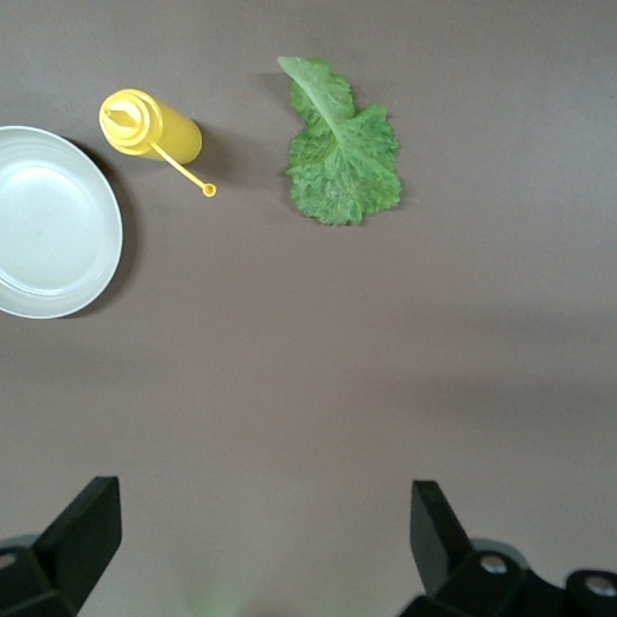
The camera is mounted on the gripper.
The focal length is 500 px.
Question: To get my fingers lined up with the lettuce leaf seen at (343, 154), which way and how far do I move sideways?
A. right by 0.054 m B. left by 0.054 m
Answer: A.

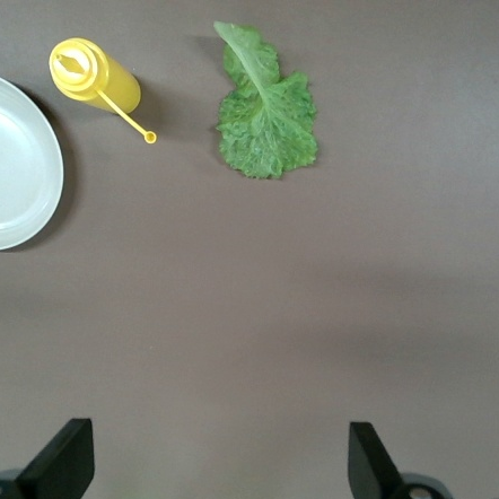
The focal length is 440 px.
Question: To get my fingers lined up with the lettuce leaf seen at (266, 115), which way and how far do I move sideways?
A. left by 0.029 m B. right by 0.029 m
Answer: B.

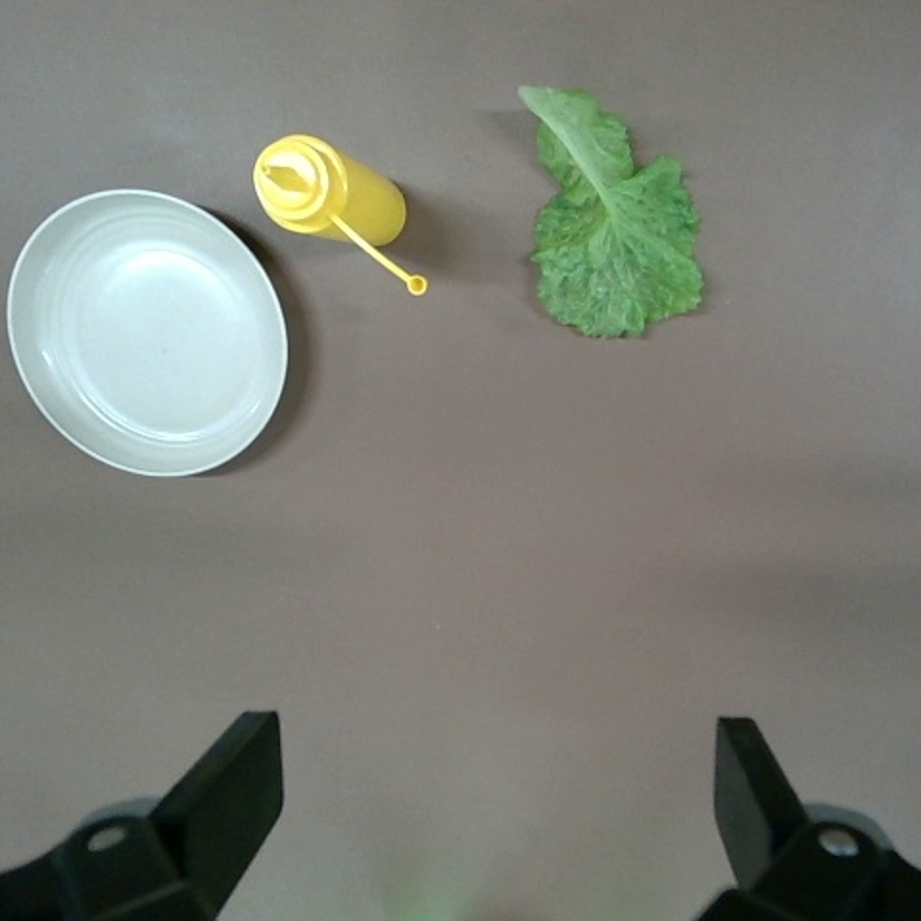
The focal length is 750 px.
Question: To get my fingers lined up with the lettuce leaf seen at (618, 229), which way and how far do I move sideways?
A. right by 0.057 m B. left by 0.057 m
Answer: A.

